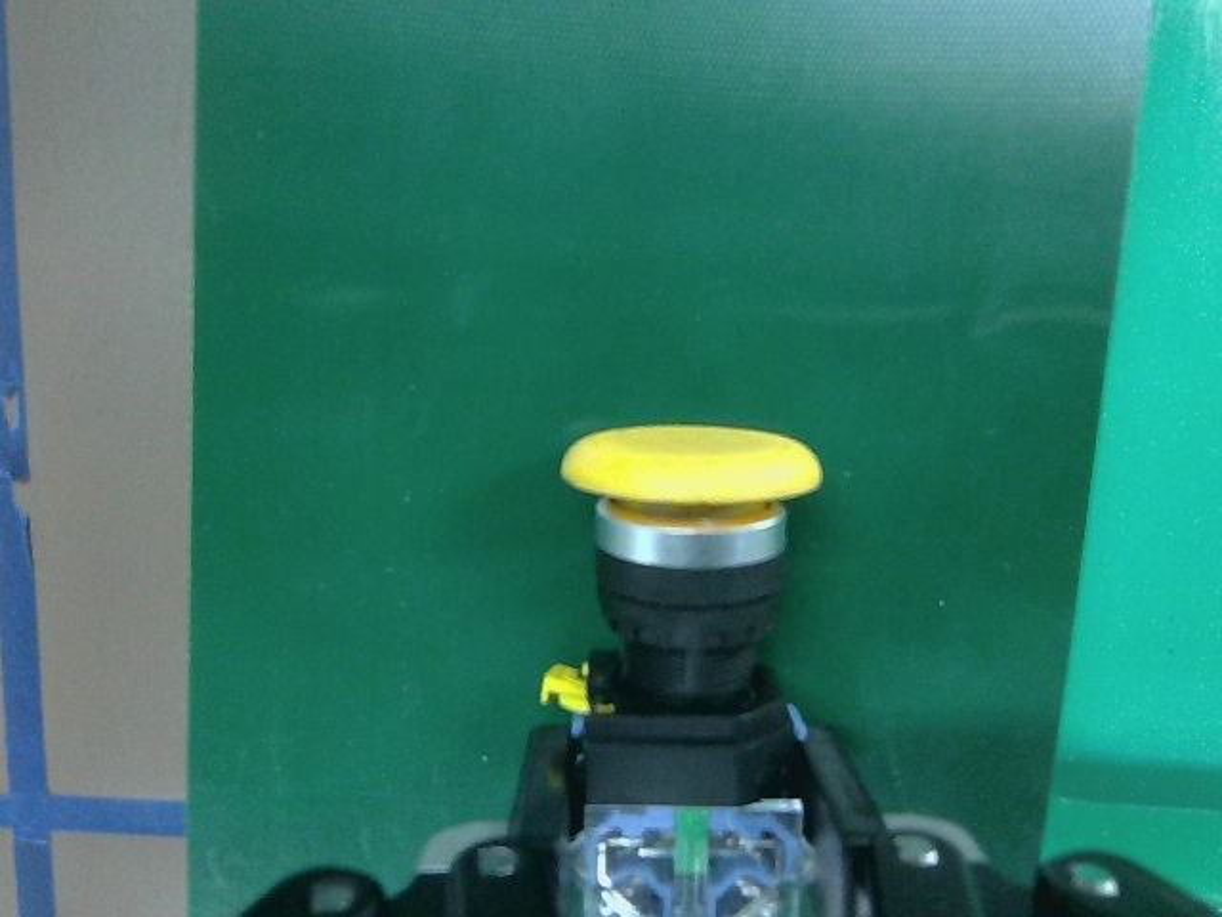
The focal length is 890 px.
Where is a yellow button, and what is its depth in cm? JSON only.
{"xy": [715, 467], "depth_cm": 12.8}
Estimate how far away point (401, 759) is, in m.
0.15
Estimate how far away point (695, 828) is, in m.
0.13
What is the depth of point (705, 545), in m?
0.13
